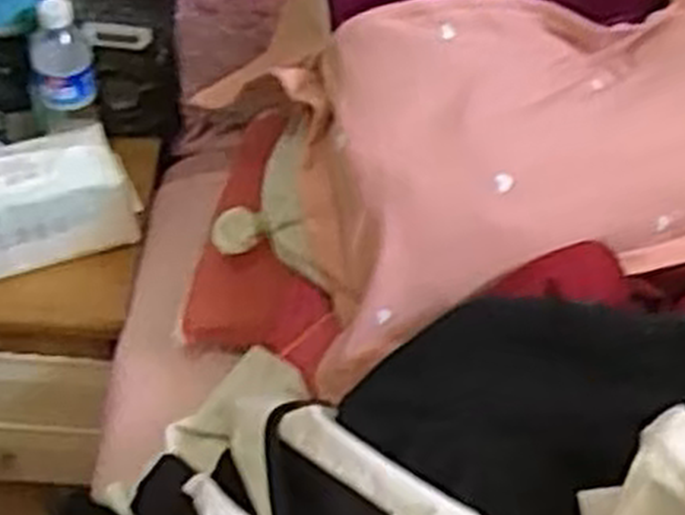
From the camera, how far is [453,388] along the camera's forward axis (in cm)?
77.6

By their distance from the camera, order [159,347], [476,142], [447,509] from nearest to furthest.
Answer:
[447,509]
[476,142]
[159,347]

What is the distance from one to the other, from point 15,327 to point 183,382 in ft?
0.66

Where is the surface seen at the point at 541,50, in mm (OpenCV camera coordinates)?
(168, -174, 902)

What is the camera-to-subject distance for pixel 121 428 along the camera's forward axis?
1.09 metres

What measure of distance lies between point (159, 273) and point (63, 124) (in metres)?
0.20

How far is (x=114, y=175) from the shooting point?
3.710ft

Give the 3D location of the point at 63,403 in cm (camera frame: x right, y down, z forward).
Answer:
(-34.5, 18.1, 128.0)

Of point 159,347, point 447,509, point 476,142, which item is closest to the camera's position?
point 447,509

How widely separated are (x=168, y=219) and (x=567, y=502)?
617 mm

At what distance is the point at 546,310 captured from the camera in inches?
31.12

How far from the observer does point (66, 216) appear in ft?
3.67

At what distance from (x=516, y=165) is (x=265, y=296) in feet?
1.01

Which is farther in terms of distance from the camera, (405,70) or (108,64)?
(108,64)

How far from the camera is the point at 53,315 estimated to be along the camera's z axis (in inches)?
45.30

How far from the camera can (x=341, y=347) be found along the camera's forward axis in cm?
86.3

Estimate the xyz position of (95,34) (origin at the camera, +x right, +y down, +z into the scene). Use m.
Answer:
(-0.276, -0.247, 1.190)

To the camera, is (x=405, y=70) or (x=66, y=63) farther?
(x=66, y=63)

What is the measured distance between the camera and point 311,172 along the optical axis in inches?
35.91

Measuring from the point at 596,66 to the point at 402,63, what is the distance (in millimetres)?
189

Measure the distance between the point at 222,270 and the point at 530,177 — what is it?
335 millimetres

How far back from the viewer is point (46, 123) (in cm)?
118.5

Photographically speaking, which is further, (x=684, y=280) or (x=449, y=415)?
(x=684, y=280)
